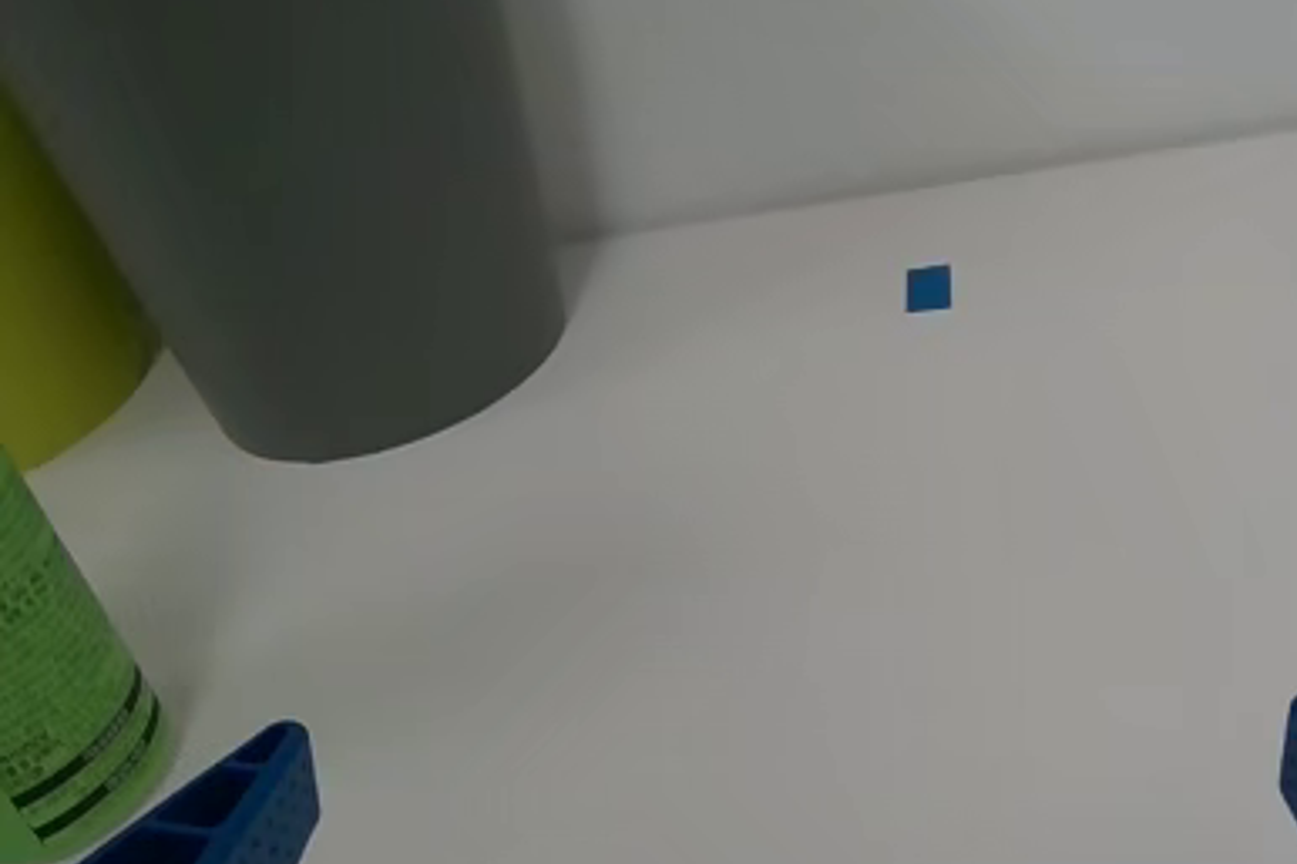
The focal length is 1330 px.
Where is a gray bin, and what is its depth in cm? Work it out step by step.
Position in the image: (334, 126)
Edge pixels: (65, 177), (519, 81)
Span in pixels = sqrt((519 - 65)^2 + (177 - 81)^2) = 464 px
True span: about 17.0 cm
Depth = focal length * true span / span in pixels = 1330 * 17.0 / 464 = 48.7 cm
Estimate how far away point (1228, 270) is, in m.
0.533
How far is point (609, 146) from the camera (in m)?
0.648
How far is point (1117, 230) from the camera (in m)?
0.579
